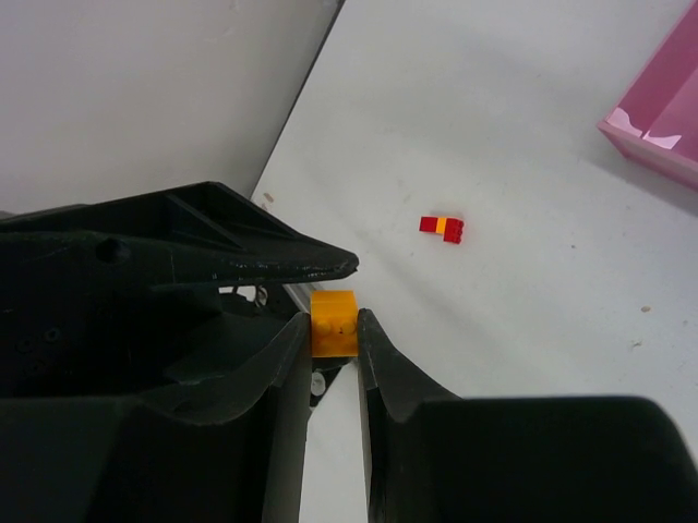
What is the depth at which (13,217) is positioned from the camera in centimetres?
13.7

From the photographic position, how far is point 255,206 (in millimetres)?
183

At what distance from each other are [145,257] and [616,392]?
339mm

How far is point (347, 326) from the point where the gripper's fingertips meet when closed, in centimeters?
0.8

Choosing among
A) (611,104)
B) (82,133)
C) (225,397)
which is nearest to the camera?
(225,397)

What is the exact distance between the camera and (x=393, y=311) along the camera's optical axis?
0.479m

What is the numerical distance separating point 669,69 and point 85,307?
366 millimetres

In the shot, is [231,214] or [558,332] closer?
[231,214]

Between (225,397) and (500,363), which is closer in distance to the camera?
(225,397)

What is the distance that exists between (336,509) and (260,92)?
618 mm

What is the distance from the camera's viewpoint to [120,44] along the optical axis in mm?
553

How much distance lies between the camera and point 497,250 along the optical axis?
1.317ft

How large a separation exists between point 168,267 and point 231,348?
0.048 meters

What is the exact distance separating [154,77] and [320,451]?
1.814ft

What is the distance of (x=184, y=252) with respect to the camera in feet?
0.465

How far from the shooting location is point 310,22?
681 millimetres

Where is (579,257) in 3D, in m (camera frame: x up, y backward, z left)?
(0.006, -0.351, -0.187)

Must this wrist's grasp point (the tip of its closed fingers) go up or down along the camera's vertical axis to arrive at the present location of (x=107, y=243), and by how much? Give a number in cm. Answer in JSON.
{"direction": "up", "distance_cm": 2.6}

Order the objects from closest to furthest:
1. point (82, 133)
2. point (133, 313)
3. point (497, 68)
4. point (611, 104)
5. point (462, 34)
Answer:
point (133, 313), point (611, 104), point (497, 68), point (462, 34), point (82, 133)

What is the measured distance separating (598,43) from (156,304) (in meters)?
0.396

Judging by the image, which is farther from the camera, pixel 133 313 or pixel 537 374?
pixel 537 374

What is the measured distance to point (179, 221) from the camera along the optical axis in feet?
0.565

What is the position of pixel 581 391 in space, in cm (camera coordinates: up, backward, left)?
(-10.1, -33.9, -18.3)

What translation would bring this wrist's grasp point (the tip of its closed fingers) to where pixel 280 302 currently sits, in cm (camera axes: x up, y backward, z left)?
(-3.4, -45.9, 9.4)

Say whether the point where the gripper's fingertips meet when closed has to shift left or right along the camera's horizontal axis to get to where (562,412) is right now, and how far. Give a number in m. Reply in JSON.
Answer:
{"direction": "right", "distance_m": 0.022}

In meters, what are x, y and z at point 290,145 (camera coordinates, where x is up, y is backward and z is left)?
(0.180, -0.650, 0.091)

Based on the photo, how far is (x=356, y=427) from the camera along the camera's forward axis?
0.495 m
